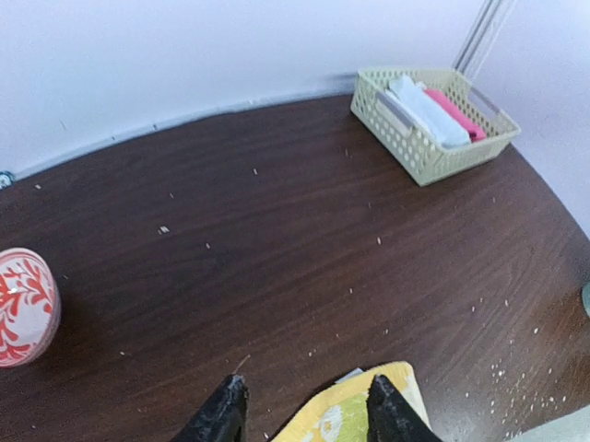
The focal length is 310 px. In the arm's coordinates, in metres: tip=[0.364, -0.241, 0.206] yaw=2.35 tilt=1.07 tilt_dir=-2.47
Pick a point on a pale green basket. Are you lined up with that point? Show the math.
Pale green basket: pixel (427, 160)
Spot straight below the gripper: (267, 414)
Gap right in the picture ~ 0.196 m
Gap up in the picture ~ 0.307 m
Picture right, in the arm's axes = (cos(yaw), sin(yaw)) = (cos(2.35), sin(2.35)) = (-0.703, 0.711)
Picture up, in the arm's axes = (-sin(yaw), cos(yaw)) = (-0.711, -0.703)
Move = gap right * picture right + gap up * picture up = 0.196 * (-0.703, 0.711) + 0.307 * (-0.711, -0.703) = (-0.356, -0.076) m
New position = tip + move = (0.364, -0.241) + (-0.356, -0.076) = (0.008, -0.317) m
Distance to move = sqrt((-0.356)**2 + (-0.076)**2) = 0.364 m
Lined up (within 0.02 m)? 0.364 >= 0.02, so no
